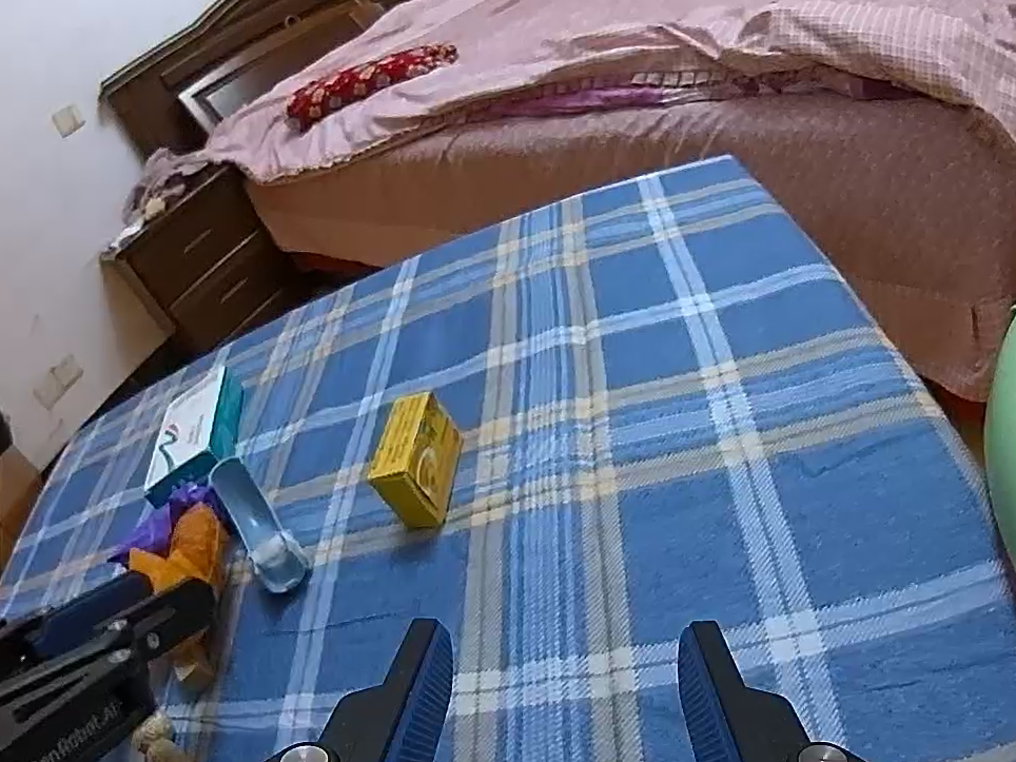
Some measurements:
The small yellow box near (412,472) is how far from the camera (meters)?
Approximately 0.209 m
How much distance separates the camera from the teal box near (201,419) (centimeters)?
Approximately 30.3 cm
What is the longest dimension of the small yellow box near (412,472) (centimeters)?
Approximately 4.5 cm
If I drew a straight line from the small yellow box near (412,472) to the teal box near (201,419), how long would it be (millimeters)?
Approximately 173 mm
